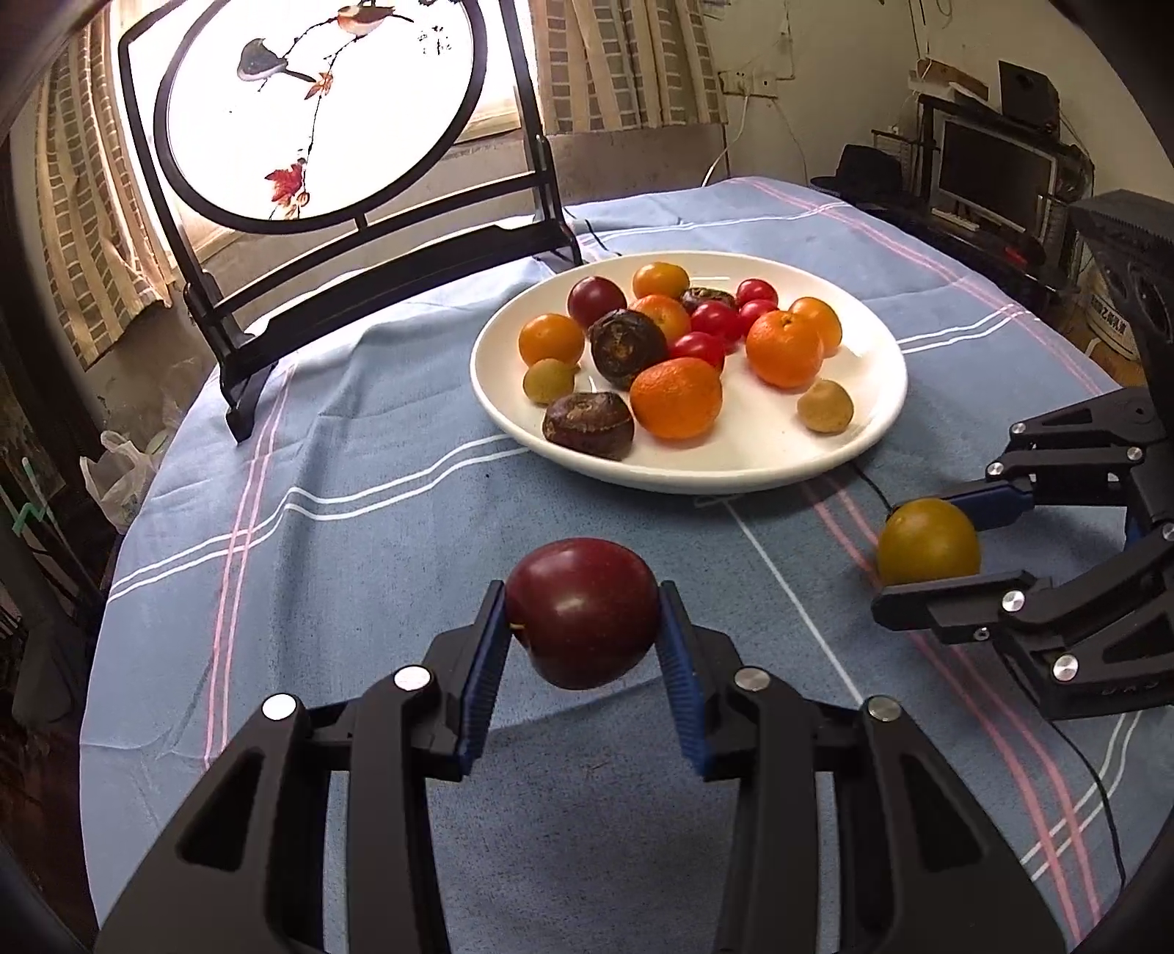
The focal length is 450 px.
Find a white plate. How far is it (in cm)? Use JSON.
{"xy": [756, 445], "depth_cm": 20.9}
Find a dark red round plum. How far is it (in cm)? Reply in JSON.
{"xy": [580, 597], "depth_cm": 9.8}
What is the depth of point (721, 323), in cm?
25.1
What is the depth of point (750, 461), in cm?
20.2
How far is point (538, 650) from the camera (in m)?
0.098
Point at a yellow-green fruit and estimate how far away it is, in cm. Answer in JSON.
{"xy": [927, 541], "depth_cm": 10.8}
